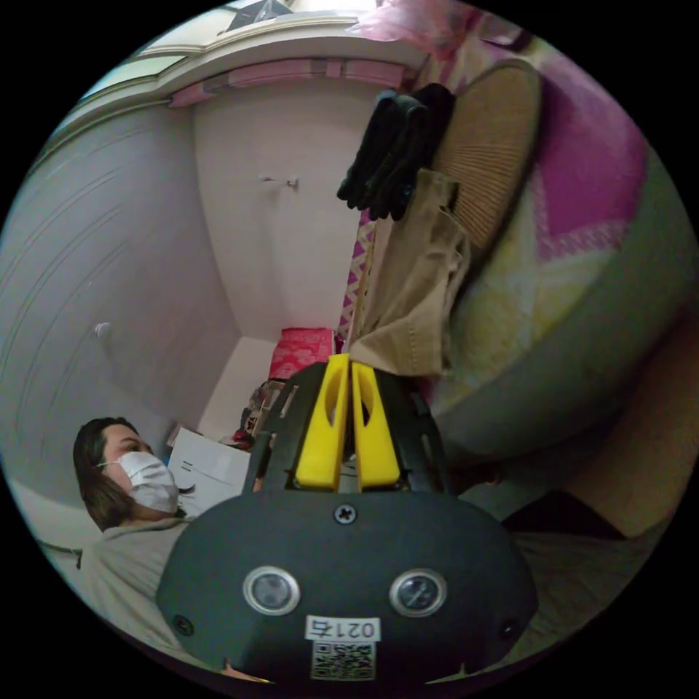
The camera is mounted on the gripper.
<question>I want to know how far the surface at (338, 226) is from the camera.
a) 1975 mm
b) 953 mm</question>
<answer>a)</answer>
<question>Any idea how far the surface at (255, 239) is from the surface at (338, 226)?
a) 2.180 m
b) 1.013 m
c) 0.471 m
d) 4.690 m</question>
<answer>b)</answer>
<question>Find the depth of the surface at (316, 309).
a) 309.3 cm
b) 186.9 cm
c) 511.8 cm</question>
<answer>a)</answer>
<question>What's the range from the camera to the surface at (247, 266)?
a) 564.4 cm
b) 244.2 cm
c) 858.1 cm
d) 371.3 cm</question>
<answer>b)</answer>
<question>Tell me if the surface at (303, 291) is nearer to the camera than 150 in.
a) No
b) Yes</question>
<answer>b)</answer>
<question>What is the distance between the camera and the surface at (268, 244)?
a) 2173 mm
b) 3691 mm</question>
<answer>a)</answer>
